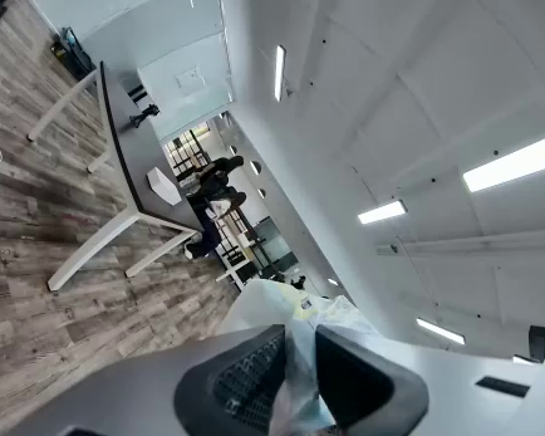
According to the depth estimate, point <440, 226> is 241 cm from the camera.
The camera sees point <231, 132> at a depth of 557 cm.
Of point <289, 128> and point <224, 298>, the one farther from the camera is point <289, 128>.
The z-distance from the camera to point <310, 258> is 544 cm.
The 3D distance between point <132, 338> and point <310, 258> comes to 495 cm.
